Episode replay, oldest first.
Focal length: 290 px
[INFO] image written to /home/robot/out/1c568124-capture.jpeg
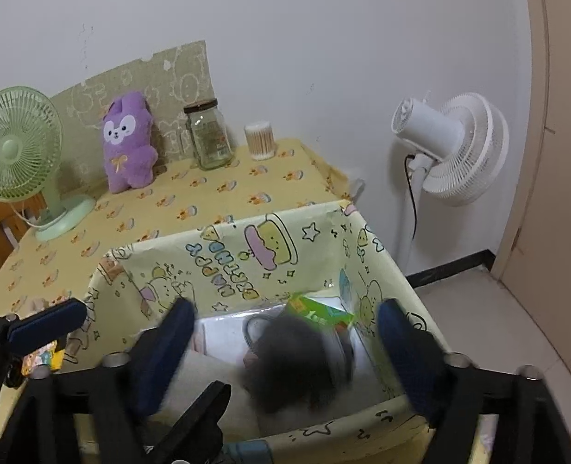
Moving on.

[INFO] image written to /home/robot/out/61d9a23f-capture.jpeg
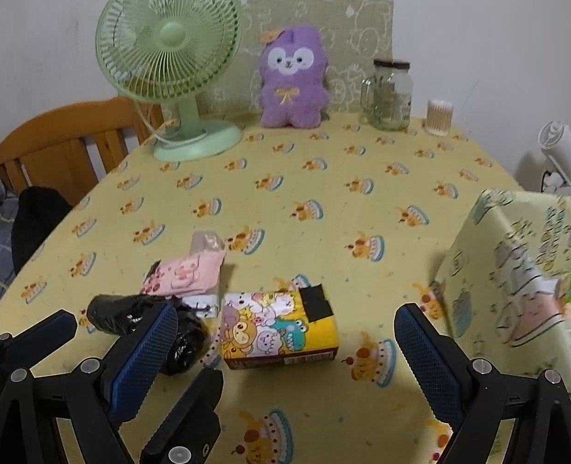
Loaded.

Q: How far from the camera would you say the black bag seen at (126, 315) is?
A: About 16 centimeters.
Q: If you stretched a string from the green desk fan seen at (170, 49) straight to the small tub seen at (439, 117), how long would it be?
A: My estimate is 49 centimeters.
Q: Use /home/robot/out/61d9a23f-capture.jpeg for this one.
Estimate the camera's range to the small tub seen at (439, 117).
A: It's 47 centimeters away.
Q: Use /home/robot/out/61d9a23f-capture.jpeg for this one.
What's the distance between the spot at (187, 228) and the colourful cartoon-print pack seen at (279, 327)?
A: I get 17 centimeters.
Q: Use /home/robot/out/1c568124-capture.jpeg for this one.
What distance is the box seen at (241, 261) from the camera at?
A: Looks like 21 centimeters.
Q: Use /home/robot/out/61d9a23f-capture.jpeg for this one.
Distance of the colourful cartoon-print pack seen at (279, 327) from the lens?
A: About 17 centimeters from the camera.
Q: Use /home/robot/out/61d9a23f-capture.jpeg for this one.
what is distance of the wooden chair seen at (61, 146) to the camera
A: About 66 centimeters from the camera.
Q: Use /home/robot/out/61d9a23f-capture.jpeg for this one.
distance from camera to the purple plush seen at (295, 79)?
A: Roughly 47 centimeters from the viewpoint.
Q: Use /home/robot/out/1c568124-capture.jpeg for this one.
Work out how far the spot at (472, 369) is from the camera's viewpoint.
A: I'd estimate 7 centimeters.
